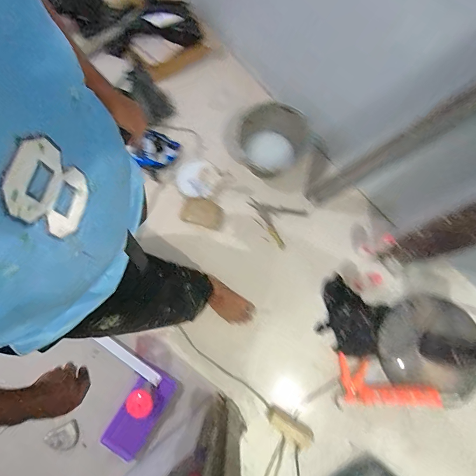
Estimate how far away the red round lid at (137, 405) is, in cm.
104.7
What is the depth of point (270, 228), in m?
1.351
